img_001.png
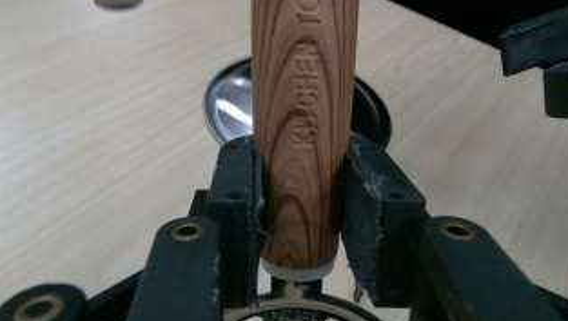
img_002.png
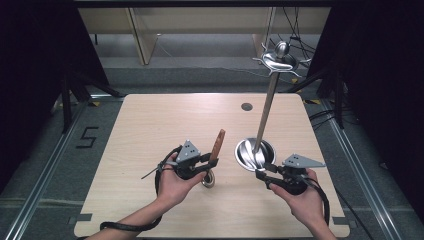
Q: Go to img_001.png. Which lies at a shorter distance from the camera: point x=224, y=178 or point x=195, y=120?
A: point x=224, y=178
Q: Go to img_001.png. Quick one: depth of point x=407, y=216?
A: about 76 mm
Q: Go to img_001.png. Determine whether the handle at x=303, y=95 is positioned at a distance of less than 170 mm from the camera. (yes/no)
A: yes
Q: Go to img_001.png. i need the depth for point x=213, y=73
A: about 334 mm
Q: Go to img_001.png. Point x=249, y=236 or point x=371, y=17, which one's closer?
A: point x=249, y=236
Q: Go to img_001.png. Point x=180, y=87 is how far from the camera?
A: about 315 mm
